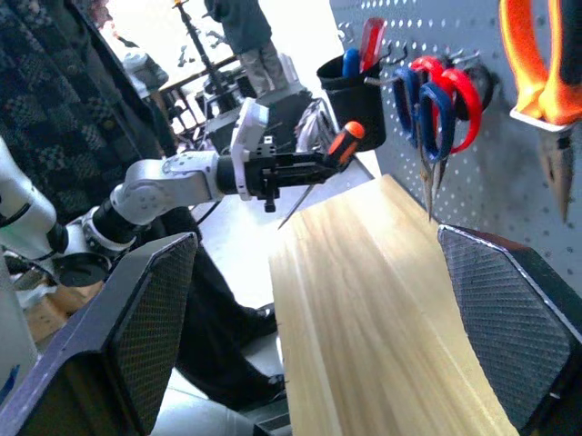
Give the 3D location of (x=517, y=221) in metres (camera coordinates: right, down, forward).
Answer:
(0.218, 0.003, 0.337)

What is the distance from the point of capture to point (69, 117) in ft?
2.041

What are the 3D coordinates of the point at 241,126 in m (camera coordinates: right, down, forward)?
(-0.047, -0.095, 0.374)

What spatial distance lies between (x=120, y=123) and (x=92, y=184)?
0.128 m

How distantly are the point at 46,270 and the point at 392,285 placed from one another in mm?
457

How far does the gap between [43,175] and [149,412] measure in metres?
0.686

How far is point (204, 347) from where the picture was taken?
3.205ft

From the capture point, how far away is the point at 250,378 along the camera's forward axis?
1.087 m

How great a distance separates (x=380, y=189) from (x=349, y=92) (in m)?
0.341

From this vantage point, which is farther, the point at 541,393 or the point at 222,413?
the point at 222,413

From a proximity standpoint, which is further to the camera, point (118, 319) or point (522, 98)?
point (522, 98)

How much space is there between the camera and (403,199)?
2.195 feet

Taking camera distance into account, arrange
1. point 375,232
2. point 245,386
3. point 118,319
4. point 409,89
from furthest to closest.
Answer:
point 245,386
point 375,232
point 409,89
point 118,319

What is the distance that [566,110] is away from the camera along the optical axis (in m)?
0.187

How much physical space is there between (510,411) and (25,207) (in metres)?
0.450

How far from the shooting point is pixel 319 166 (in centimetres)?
41.5

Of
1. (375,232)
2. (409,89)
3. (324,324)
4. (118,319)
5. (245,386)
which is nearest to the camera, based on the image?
(118,319)

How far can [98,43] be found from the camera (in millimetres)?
696

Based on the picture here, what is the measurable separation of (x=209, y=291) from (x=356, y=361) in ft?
2.362

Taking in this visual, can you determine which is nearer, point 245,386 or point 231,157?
point 231,157

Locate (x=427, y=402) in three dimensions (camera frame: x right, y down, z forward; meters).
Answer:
(0.143, 0.188, 0.363)

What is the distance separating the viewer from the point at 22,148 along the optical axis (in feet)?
1.974

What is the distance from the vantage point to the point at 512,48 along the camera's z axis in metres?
0.203
